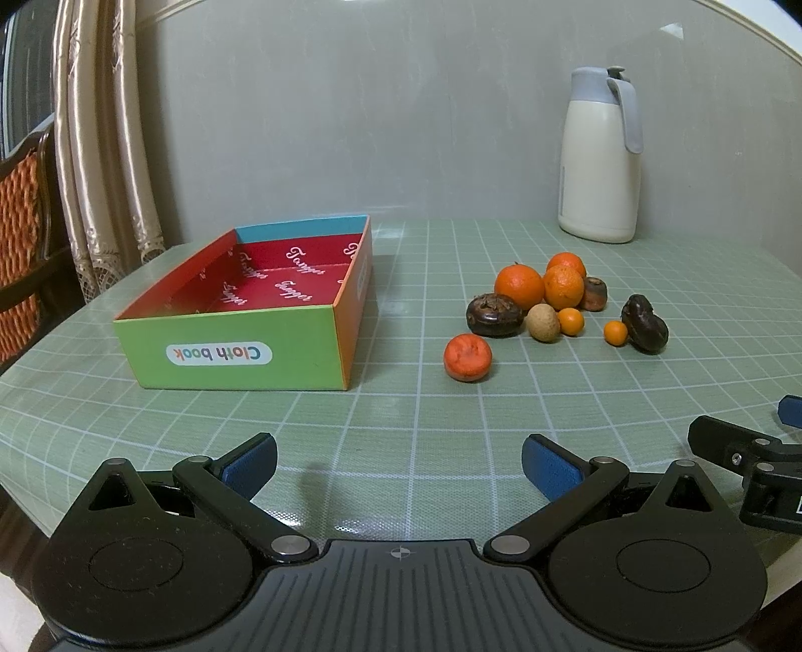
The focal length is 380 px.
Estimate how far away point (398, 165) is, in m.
0.58
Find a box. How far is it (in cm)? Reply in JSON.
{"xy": [179, 333], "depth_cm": 20.1}
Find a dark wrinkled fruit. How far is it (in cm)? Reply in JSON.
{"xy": [647, 331], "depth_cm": 22.4}
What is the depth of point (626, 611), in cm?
3.7
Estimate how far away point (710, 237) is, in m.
0.54
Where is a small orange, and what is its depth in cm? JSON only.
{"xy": [519, 281], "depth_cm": 28.2}
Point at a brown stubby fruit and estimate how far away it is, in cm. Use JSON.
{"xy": [594, 300], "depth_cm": 29.2}
